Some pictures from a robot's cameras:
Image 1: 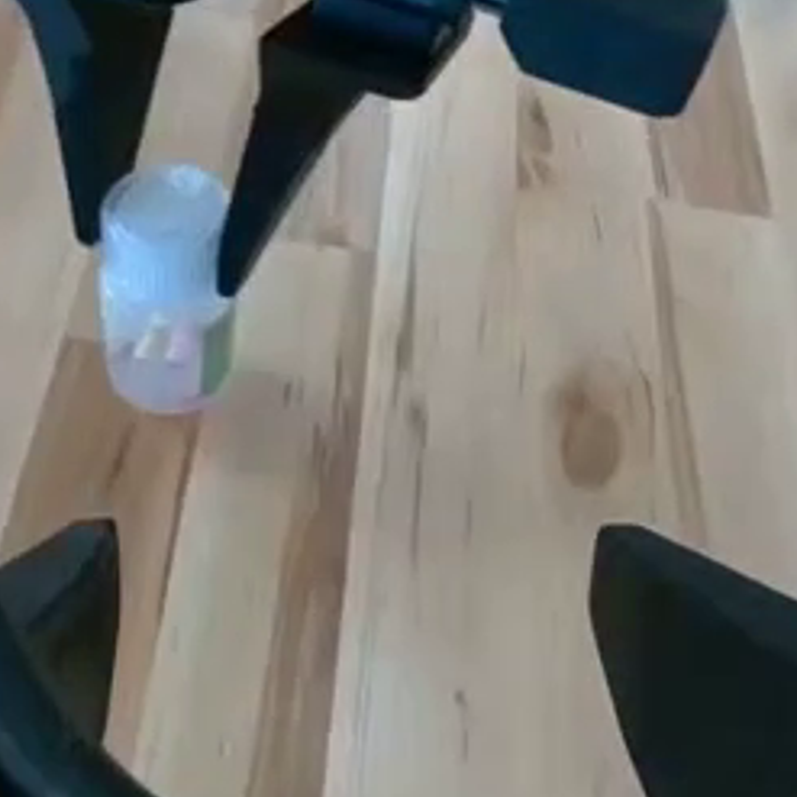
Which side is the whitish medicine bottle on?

Left

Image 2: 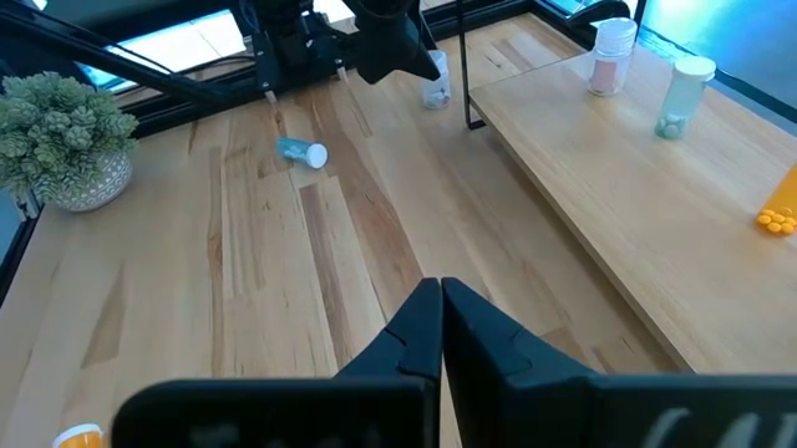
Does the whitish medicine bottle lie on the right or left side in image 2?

Right

